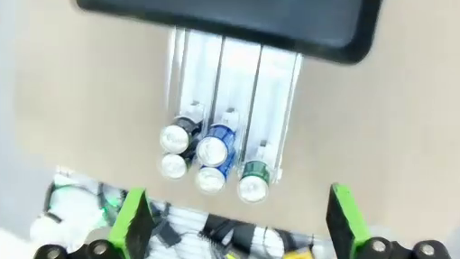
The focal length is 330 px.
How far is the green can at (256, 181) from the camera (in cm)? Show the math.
Real span ≈ 4.9 cm
Edge pixels: (239, 181), (269, 181)
Apparent span = 269 - 239 = 30 px
Distance from the camera = focal length · real span / apparent span = 330 · 4.9 / 30 = 53.9 cm
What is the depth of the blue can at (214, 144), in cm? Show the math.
Real span ≈ 4.9 cm
Edge pixels: (204, 137), (228, 154)
Apparent span = √((228 - 204)² + (154 - 137)²) = 29 px
Distance from the camera = focal length · real span / apparent span = 330 · 4.9 / 29 = 55.8 cm
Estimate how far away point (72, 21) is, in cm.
67.6
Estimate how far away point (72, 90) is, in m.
0.70
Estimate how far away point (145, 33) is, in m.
0.66
